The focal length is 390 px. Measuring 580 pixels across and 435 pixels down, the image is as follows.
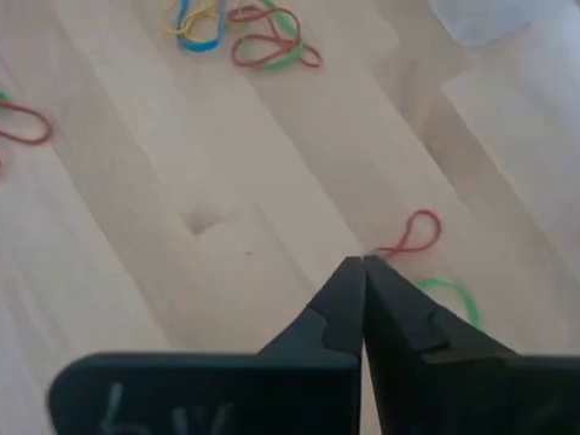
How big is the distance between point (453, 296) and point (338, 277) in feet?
0.742

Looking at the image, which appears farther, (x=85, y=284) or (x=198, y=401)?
(x=85, y=284)

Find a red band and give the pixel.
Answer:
(411, 232)

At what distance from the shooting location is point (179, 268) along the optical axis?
0.847 feet

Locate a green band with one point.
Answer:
[454,296]

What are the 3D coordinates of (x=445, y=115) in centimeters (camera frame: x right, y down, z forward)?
(13.2, -8.6, 32.3)

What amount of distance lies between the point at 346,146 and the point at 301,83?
0.202ft

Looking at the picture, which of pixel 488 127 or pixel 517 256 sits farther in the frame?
pixel 488 127

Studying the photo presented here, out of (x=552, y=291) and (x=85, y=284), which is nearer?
(x=85, y=284)

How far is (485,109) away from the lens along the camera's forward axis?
13.05 inches

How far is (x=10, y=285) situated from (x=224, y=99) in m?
0.180

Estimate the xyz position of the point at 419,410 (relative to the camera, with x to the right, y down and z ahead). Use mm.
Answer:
(21, 30, 61)

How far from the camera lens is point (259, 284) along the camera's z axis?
26.3 cm

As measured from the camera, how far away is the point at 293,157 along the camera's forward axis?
29.1 cm

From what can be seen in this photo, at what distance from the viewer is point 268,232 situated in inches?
10.76

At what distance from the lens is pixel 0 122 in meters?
0.265

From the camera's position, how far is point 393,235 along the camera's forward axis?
287mm

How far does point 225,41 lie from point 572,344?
0.356m

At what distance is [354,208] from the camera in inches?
11.33
